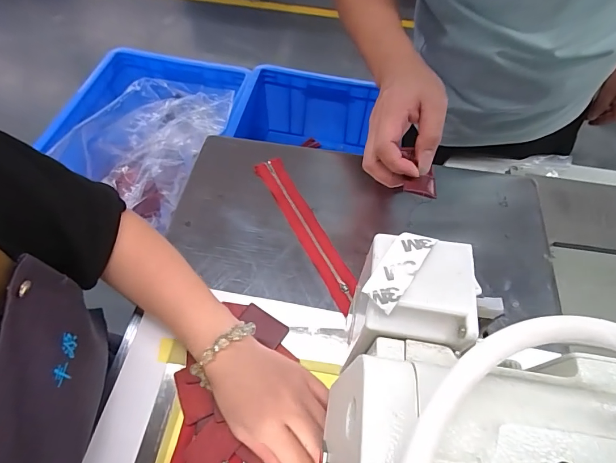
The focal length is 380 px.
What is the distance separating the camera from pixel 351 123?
37.49 inches

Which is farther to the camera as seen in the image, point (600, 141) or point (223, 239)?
point (600, 141)

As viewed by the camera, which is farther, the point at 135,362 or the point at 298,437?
the point at 135,362

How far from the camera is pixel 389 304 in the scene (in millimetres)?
154

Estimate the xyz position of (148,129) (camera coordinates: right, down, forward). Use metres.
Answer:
(-0.352, -0.226, 0.831)

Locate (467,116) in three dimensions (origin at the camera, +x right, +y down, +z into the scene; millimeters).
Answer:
(249, -179, 587)

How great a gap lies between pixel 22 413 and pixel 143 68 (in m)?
0.918

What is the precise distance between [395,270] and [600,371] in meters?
0.090

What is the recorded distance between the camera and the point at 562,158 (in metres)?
0.619

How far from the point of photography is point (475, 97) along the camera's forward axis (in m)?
0.553

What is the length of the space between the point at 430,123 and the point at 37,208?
33.7 centimetres

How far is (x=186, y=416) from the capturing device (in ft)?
1.150

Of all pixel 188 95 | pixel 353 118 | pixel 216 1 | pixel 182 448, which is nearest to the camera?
pixel 182 448

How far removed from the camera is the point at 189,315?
13.16 inches

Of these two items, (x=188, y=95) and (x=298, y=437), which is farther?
(x=188, y=95)

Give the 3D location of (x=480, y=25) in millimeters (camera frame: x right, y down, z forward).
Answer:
(215, -258, 470)

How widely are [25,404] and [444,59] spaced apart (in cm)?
59.7

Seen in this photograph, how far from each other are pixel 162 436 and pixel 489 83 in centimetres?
58.0

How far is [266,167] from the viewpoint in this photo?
50.8 centimetres

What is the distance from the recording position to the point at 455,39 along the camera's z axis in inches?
19.83

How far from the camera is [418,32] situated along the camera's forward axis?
1.871 ft

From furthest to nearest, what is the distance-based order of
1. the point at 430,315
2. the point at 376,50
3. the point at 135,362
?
the point at 376,50 → the point at 135,362 → the point at 430,315

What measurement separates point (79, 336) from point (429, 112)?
1.210 ft
